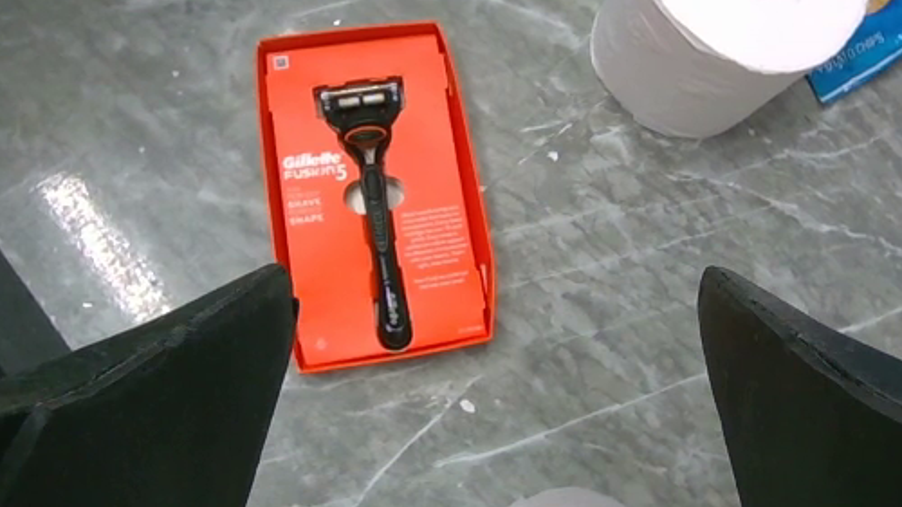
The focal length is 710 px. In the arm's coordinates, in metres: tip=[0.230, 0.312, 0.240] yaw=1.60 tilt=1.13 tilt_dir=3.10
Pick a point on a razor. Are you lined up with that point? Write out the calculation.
Razor: at (363, 110)
Going straight down, the gripper lands at: (454, 338)
Offset right in the picture ≈ -0.051 m
Offset up in the picture ≈ 0.117 m
Picture right, in the arm's axes = (cos(yaw), sin(yaw)) = (cos(1.60), sin(1.60)) = (-0.029, 1.000)
Picture up, in the arm's axes = (-sin(yaw), cos(yaw)) = (-1.000, -0.029)
Move = offset right × picture right + offset up × picture up = -0.051 × (-0.029, 1.000) + 0.117 × (-1.000, -0.029) = (-0.116, -0.054) m
Target = tip + move = (0.230, 0.312) + (-0.116, -0.054) = (0.114, 0.258) m
Distance to move = √((-0.116)² + (-0.054)²) = 0.128 m
Lined up (within 0.02 m)? 0.128 ≥ 0.02, so no
